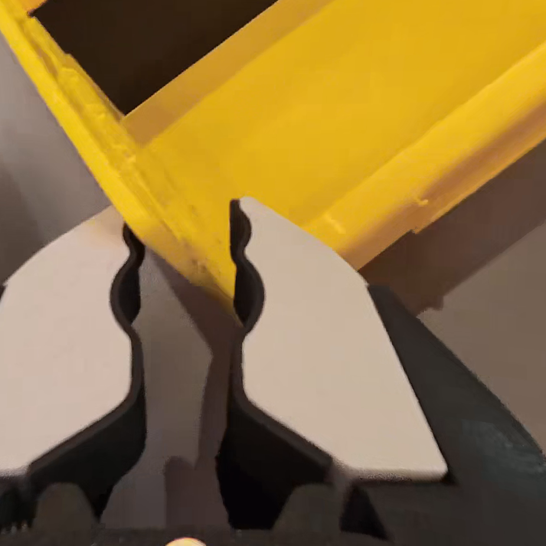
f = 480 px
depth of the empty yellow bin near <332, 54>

The empty yellow bin near <332, 54> has a depth from the camera of 0.229 m.

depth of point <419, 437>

Point <419, 437> has a depth from the camera of 0.072 m.

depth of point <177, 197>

Point <177, 197> has a depth from the camera of 0.203 m.

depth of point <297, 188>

Point <297, 188> has a depth from the camera of 0.209 m.

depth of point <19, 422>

Point <19, 422> has a depth from the camera of 0.064 m.

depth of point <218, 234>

Point <218, 234> has a depth from the camera of 0.207 m.

